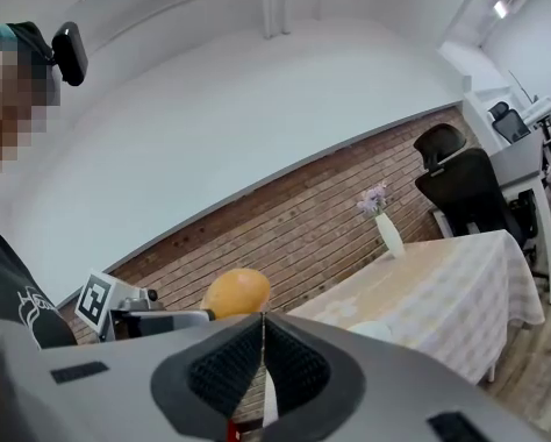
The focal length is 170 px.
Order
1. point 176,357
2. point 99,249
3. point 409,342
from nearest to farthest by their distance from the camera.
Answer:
point 176,357
point 409,342
point 99,249

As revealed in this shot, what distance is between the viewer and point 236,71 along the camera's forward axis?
1141 mm

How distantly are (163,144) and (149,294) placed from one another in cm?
115.5

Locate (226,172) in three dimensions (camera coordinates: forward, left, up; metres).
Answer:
(0.971, 0.283, 0.281)

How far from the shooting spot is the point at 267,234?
41.20 inches

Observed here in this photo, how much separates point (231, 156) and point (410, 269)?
1039 mm

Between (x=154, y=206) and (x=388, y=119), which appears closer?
(x=154, y=206)

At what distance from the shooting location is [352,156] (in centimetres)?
117.1

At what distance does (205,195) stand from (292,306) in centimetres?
81.6

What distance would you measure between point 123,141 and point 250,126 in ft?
3.212

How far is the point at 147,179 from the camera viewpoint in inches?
37.28

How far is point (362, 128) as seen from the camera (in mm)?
1072

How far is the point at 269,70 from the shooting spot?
1154 millimetres

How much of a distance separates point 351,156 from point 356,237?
57.4 cm

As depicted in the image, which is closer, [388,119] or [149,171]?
[149,171]

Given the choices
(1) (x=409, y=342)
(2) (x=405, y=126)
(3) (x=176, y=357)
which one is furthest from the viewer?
(2) (x=405, y=126)

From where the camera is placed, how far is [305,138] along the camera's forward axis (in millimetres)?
1032

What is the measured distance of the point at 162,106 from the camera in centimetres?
105.4

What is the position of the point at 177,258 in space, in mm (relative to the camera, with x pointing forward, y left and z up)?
(997, 620, -238)

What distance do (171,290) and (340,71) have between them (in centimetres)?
209.9

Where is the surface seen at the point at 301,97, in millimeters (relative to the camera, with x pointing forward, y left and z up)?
(1104, -196, 877)

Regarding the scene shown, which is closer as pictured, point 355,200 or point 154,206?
point 154,206

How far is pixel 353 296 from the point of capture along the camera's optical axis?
63.1 centimetres
